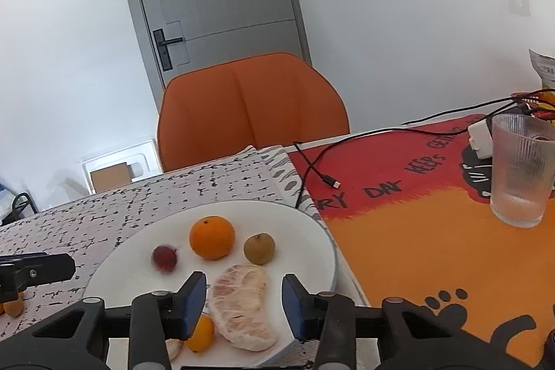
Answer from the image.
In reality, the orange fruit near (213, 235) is 4.2 cm wide.
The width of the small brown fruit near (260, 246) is 2.8 cm.
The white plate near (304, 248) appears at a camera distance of 24.8 cm.
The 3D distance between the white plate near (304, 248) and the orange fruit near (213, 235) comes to 8.3 cm.
